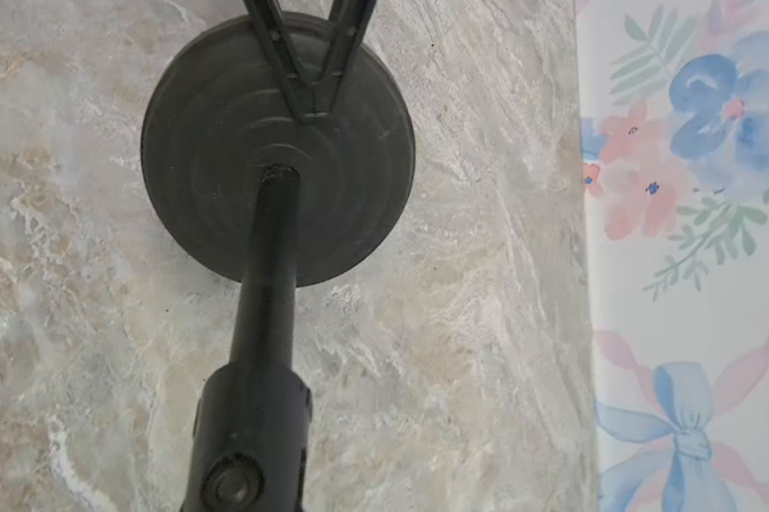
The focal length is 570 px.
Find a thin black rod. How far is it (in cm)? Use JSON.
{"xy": [263, 334], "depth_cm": 14.0}
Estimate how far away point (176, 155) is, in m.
0.221
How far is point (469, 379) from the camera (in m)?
0.455
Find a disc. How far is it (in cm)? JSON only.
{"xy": [218, 132], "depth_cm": 21.8}
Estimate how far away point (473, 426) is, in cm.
45.0
